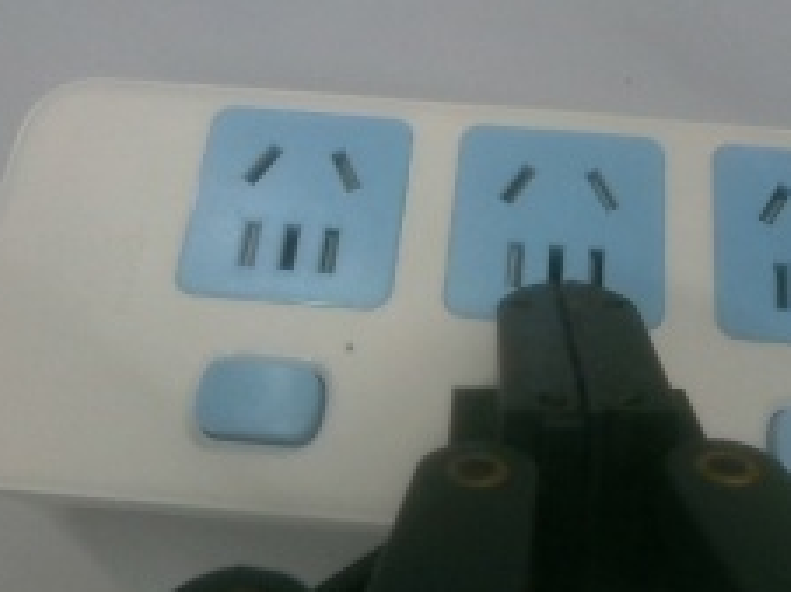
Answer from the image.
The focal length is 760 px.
The blue switch at <260, 401>: how wide? Answer: 1.3 centimeters
